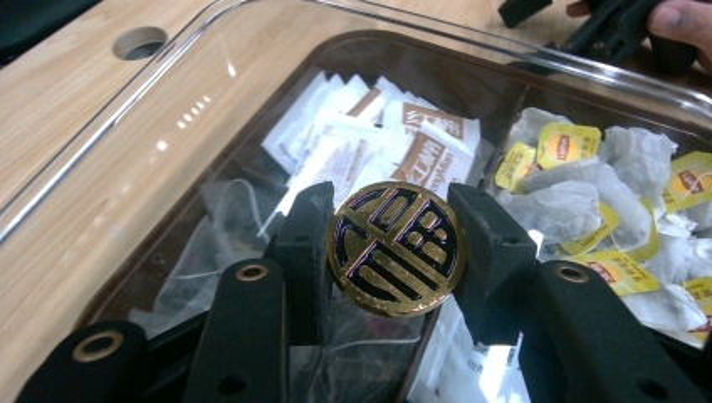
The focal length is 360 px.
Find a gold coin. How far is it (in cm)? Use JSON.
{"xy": [397, 256], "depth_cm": 9.2}
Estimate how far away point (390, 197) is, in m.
0.101
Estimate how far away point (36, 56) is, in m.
0.327
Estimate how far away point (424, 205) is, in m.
0.098
